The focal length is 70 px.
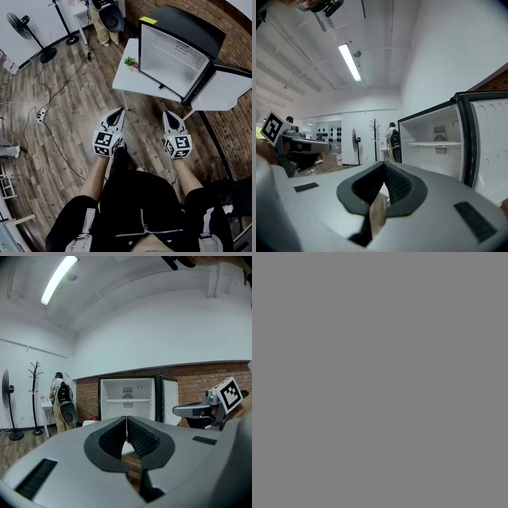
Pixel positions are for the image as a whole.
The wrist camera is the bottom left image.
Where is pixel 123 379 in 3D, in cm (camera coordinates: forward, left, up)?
(49.8, 1.5, 1.8)

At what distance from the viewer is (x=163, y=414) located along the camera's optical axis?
429 mm

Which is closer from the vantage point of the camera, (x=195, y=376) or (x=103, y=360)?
(x=195, y=376)

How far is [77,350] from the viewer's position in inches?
80.15

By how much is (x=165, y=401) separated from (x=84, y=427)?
0.489m

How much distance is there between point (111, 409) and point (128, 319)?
5.205 feet

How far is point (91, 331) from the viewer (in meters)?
1.747

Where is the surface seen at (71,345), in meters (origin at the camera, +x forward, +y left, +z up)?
(2.031, 1.838, 1.217)

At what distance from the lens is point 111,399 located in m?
0.684

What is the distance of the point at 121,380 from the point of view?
50.5 centimetres

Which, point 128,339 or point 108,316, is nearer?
point 128,339

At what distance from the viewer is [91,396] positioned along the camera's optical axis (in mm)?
1657

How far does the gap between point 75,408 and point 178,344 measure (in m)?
2.893

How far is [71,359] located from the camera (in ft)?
6.789

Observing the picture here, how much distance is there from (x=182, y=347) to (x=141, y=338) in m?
0.609

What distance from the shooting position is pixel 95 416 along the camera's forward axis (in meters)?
1.533

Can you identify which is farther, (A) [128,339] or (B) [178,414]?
(A) [128,339]

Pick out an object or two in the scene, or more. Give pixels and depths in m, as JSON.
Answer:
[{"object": "shelf", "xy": [128, 400], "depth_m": 0.518}]
